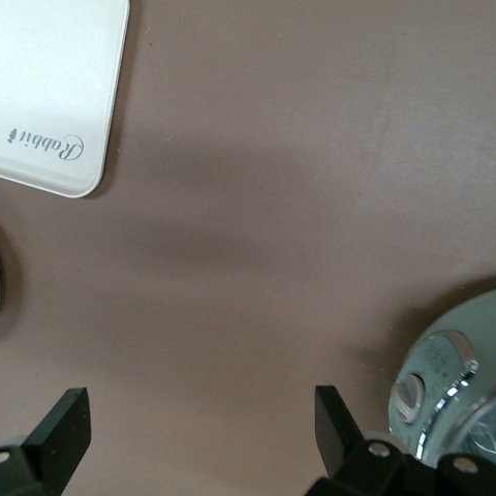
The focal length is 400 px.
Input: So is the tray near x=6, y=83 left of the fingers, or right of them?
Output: My answer: left.
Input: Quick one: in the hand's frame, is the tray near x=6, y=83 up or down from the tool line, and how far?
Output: About 20.3 cm up.
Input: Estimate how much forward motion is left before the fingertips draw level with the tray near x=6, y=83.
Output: 27.5 cm forward.
